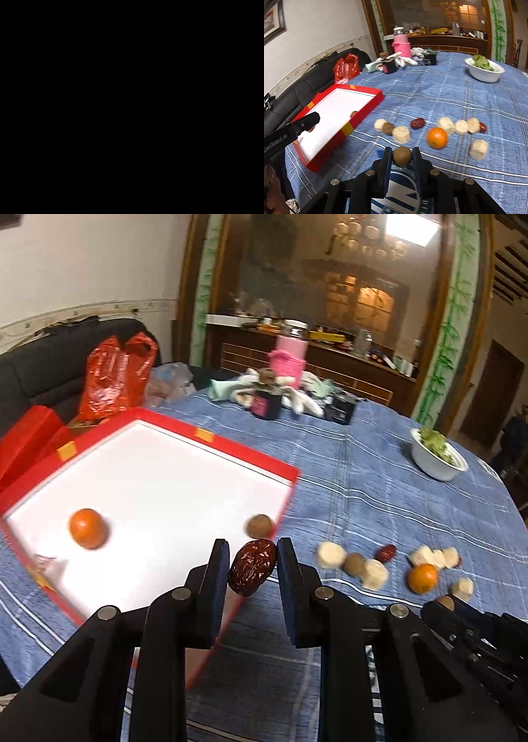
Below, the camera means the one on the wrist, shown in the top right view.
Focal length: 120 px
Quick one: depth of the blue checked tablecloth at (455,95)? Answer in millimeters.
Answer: 270
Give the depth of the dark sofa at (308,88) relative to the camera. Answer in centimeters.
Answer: 95.3
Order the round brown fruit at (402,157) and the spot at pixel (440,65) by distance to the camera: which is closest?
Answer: round brown fruit at (402,157)
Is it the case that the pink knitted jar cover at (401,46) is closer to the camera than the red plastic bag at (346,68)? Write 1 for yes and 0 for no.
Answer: 1
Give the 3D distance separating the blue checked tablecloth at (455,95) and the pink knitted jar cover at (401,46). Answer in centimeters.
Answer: 37.6
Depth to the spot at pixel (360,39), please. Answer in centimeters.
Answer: 158.9
